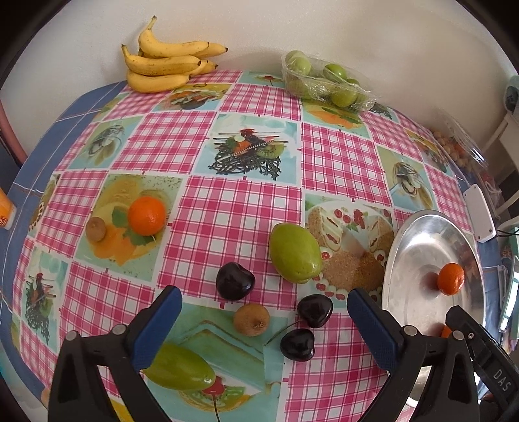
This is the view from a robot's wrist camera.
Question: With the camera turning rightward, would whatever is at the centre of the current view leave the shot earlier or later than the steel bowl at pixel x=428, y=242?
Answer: earlier

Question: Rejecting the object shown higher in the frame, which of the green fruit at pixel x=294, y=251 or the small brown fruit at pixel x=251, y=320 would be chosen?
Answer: the small brown fruit

